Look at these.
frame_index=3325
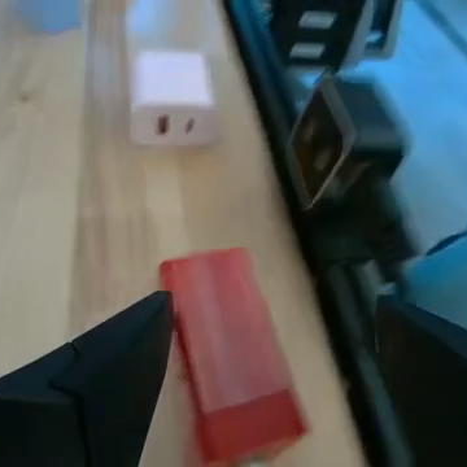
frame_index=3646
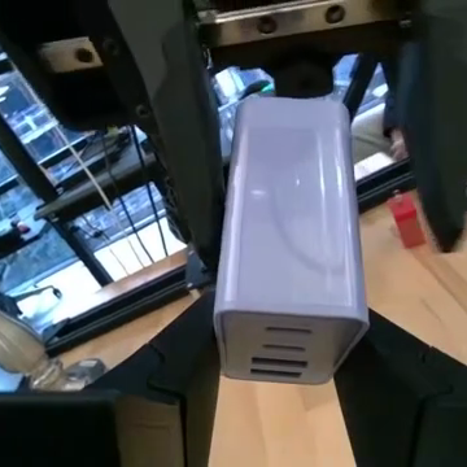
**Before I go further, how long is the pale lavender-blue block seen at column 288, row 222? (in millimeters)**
69 millimeters.

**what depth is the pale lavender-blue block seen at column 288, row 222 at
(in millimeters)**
82 millimeters.

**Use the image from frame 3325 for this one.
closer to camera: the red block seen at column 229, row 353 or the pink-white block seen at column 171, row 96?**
The red block.

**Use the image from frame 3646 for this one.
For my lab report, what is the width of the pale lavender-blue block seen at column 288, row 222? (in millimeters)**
26 millimeters.

